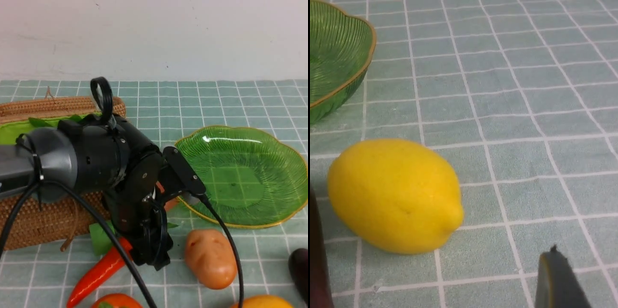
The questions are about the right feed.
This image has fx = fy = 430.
Question: How far from the camera would you say the lemon seen at (394, 195) is?
Answer: 0.232 m.

Question: Is the lemon seen at (394, 195)'s width bigger than 0.06 m? Answer yes or no.
Answer: Yes.

